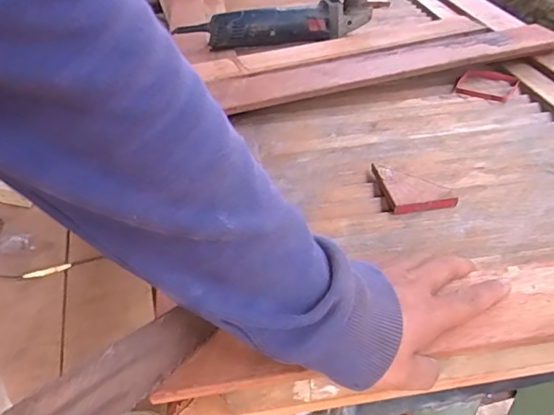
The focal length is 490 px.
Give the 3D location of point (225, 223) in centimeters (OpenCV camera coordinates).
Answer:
(-2.6, 0.8, 24.8)

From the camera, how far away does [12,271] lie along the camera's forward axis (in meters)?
1.102

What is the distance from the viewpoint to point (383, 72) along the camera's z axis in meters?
0.631

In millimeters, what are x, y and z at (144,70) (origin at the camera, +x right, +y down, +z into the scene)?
(-56, -58, 209)

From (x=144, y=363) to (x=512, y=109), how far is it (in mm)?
534

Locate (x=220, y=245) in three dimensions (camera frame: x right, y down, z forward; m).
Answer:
(-0.029, 0.020, 0.250)

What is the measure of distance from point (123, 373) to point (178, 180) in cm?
14.2

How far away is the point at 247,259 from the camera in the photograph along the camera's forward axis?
0.844 ft

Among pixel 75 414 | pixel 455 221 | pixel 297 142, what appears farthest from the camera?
pixel 297 142

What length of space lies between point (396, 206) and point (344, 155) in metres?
0.115

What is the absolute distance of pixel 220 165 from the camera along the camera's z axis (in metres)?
0.243

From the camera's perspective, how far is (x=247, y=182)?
0.256m

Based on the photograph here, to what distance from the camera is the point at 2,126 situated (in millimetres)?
206

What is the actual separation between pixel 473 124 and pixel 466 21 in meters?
0.290

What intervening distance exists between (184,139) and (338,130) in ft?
1.343

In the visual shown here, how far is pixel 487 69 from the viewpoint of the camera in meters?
0.681

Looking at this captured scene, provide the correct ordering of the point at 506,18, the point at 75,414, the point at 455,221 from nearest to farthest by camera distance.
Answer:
1. the point at 75,414
2. the point at 455,221
3. the point at 506,18

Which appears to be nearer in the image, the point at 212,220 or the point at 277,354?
the point at 212,220

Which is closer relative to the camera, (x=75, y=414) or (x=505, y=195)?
(x=75, y=414)

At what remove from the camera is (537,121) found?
590 millimetres

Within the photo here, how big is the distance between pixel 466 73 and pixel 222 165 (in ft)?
1.797

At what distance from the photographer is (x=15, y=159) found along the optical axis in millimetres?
219

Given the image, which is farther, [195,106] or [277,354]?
[277,354]
